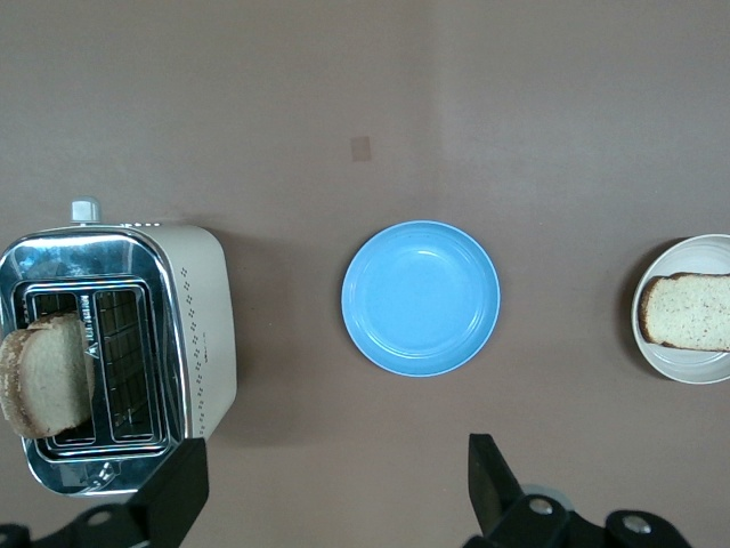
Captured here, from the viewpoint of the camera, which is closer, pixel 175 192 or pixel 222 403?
pixel 222 403

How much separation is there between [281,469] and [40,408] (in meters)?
0.32

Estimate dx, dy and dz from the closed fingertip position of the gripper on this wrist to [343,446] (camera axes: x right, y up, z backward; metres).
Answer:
(-0.023, -0.166, -0.435)

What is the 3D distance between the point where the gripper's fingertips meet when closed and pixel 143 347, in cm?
29.9

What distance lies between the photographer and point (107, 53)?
524mm

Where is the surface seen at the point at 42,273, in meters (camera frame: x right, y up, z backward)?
(-0.280, 0.005, -0.376)

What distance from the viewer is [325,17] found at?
527 mm

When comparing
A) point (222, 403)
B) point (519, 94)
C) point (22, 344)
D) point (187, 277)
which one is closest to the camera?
point (22, 344)

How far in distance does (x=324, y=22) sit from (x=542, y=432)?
0.60 meters

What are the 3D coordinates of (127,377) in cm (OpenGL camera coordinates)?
(-23.9, -9.7, -43.4)

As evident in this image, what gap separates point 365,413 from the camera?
0.59 m

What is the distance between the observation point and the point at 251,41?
1.733 ft

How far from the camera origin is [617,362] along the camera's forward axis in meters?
0.60

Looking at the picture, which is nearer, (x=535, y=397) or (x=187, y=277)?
(x=187, y=277)

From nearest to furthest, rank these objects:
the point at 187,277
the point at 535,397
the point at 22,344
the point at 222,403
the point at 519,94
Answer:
the point at 22,344, the point at 187,277, the point at 222,403, the point at 519,94, the point at 535,397

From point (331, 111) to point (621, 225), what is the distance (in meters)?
0.40

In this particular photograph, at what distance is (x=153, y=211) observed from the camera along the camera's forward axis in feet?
1.81

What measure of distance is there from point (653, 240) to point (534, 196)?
17.1 cm

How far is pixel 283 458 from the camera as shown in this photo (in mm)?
599

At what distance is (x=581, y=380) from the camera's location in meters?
0.60

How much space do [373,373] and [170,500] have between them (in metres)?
0.47

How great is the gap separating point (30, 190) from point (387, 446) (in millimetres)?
562

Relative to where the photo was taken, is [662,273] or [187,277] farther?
[662,273]

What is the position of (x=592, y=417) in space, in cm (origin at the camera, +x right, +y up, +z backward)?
(30.9, -19.0, -60.5)

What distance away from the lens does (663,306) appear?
0.57 meters

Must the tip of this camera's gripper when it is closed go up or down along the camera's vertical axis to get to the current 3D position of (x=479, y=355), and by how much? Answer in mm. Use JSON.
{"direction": "down", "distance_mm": 40}

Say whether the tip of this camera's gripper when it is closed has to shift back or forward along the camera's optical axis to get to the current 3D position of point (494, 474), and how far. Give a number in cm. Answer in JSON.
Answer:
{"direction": "back", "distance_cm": 4.3}
